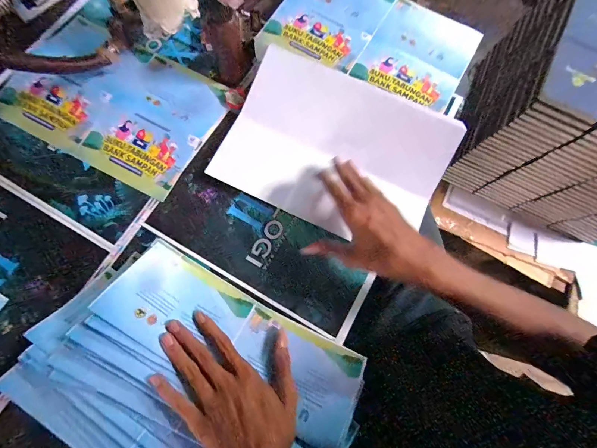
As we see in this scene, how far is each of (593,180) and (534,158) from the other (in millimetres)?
159

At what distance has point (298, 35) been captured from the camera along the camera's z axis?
1.459 feet

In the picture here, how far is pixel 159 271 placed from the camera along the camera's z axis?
35.8cm

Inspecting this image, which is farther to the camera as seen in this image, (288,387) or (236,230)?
(236,230)

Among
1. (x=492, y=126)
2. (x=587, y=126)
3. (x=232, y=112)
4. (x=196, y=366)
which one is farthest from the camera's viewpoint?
(x=492, y=126)

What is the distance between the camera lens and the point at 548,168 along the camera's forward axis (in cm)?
86.9

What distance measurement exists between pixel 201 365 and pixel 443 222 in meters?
1.027

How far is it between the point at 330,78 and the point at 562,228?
3.901 feet

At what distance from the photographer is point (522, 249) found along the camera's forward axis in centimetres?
106.7

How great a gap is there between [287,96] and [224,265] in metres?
0.265

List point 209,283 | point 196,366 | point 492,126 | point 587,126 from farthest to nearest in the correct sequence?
1. point 492,126
2. point 587,126
3. point 209,283
4. point 196,366

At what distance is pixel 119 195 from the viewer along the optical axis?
402mm

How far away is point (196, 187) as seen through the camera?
408 mm

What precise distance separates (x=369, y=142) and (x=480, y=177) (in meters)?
0.864

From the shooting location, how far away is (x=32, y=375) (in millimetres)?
298

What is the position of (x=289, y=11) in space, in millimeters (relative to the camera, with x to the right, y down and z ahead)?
(-15, -340, 454)

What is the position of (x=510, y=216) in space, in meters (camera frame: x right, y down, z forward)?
(0.852, -0.029, 1.143)

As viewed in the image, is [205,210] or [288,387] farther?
[205,210]

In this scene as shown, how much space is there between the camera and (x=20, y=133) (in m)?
0.417

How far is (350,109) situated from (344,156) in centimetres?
6.9

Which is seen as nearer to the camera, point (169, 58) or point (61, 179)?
point (61, 179)

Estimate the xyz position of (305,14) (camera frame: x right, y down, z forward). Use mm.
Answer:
(11, -335, 455)

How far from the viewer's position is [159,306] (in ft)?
1.097
